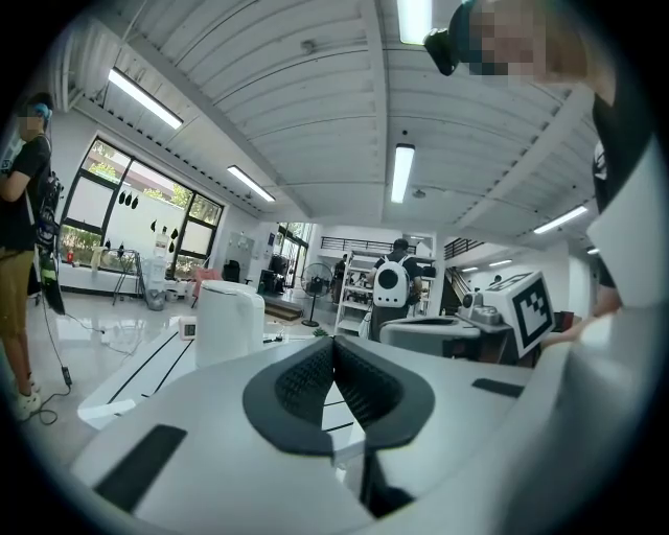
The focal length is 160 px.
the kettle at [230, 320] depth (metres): 0.3
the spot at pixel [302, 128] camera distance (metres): 1.6
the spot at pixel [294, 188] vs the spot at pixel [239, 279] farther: spot at pixel [239, 279]
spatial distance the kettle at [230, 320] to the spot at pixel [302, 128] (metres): 2.3
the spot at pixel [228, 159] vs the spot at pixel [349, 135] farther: spot at pixel [228, 159]
